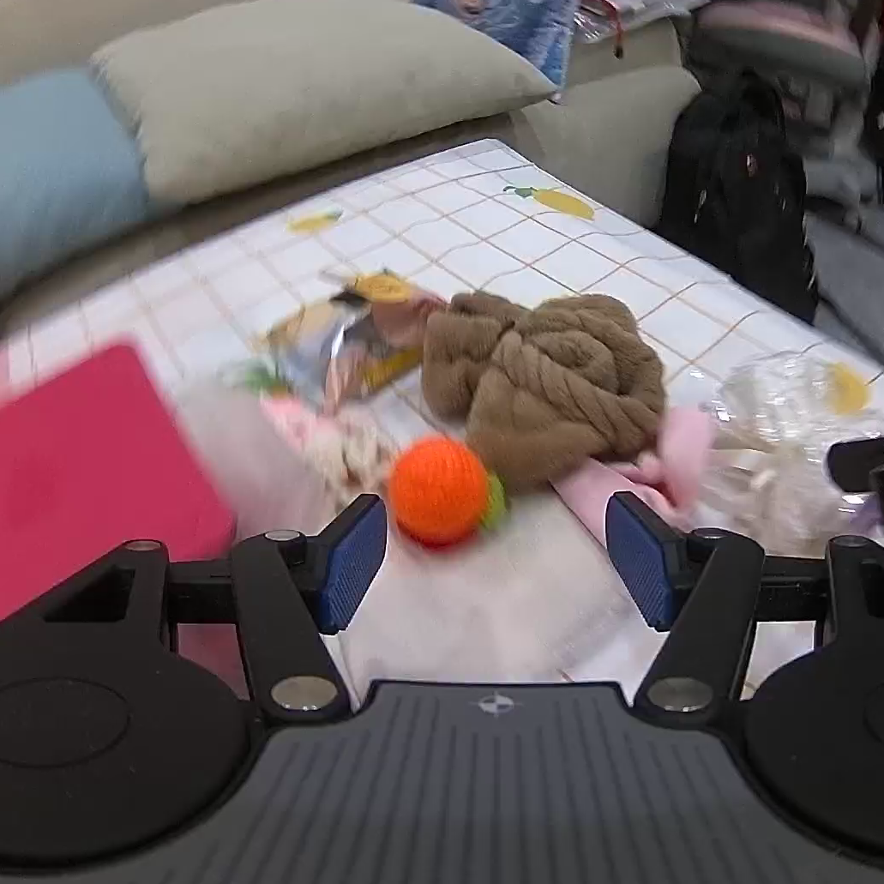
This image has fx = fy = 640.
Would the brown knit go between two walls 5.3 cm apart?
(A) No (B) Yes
A
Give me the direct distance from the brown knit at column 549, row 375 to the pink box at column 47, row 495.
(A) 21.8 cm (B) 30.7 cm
A
